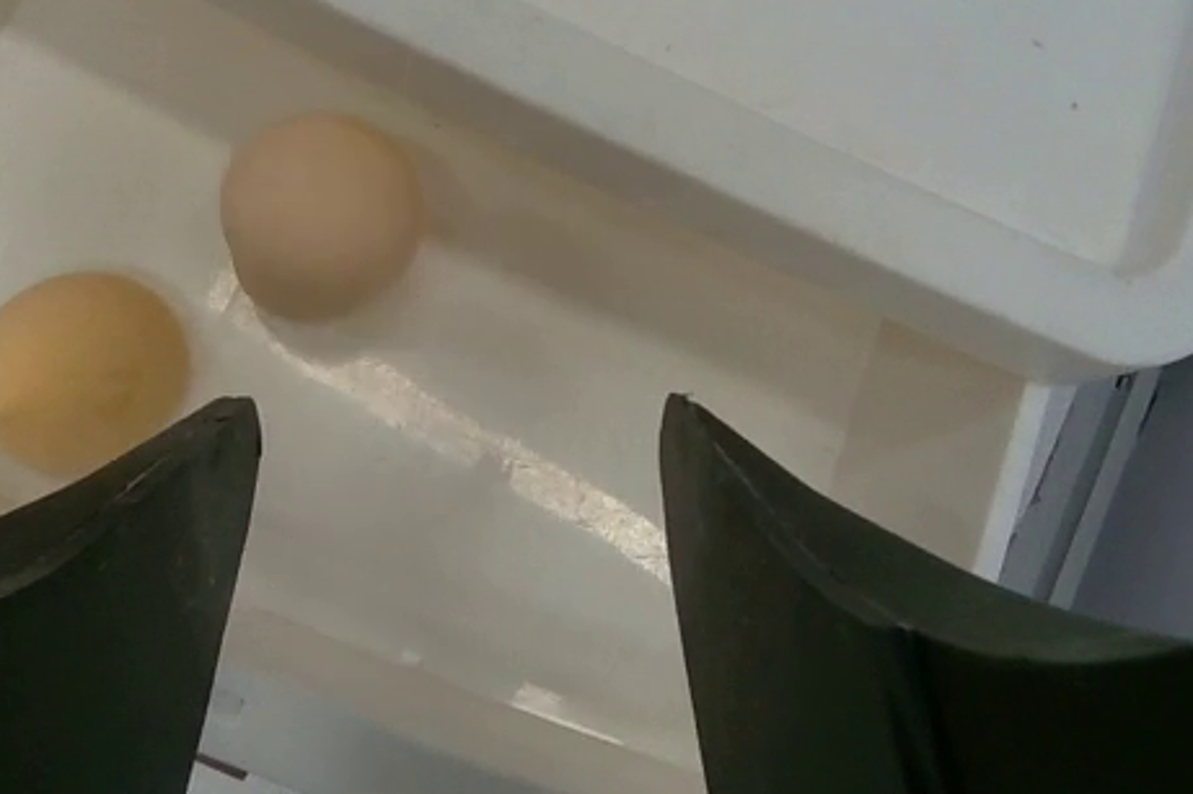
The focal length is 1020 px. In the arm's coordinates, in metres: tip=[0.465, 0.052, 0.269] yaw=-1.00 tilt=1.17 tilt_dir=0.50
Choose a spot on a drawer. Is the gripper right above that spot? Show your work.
Drawer: pixel (526, 477)
Going straight down, the gripper lands at: (408, 484)
Gap right in the image ≈ 0.028 m
Gap up in the image ≈ 0.002 m
Image right, in the arm's axes = (cos(yaw), sin(yaw)) = (cos(-1.00), sin(-1.00)) = (0.540, -0.841)
Image up, in the arm's axes = (-sin(yaw), cos(yaw)) = (0.841, 0.540)
Move = gap right · image right + gap up · image up = 0.028 · (0.540, -0.841) + 0.002 · (0.841, 0.540) = (0.017, -0.022) m
Goal = tip + move = (0.465, 0.052) + (0.017, -0.022) = (0.482, 0.030) m
Length of the move = √(0.017² + (-0.022)²) = 0.028 m
Lined up (within 0.02 m)? 0.028 ≥ 0.02, so no
